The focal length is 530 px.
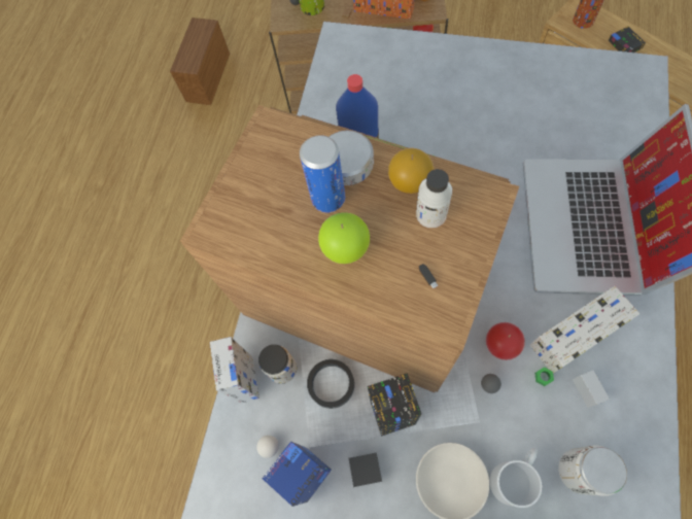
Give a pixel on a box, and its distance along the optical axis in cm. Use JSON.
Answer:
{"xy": [297, 474], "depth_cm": 87.1}

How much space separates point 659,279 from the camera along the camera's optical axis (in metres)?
1.08

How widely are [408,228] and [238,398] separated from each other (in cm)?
50.8

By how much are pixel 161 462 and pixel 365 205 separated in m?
1.57

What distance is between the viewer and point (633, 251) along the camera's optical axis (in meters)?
1.16

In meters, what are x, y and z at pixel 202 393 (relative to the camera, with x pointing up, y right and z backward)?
(-0.518, -0.554, -2.041)

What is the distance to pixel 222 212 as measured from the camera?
83.5 centimetres

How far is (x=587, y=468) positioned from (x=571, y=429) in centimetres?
14.7

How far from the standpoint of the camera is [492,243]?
78.4 centimetres

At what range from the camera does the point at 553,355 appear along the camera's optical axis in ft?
3.38

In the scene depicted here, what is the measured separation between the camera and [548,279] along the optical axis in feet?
3.77

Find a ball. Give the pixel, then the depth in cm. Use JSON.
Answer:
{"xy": [268, 446], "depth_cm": 102.8}

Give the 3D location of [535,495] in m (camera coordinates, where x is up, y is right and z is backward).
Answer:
(-0.422, 0.339, -0.946)

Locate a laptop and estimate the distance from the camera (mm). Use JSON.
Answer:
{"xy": [622, 216], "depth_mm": 1195}

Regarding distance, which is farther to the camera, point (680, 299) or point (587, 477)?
point (680, 299)

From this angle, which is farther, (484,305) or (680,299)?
(680,299)

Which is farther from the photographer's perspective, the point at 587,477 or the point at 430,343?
the point at 587,477

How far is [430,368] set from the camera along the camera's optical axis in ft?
2.93

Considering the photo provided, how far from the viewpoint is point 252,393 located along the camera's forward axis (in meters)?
1.05

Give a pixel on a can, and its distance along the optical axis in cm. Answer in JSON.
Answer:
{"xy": [354, 156], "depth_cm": 81.8}

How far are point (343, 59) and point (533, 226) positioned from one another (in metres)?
0.68
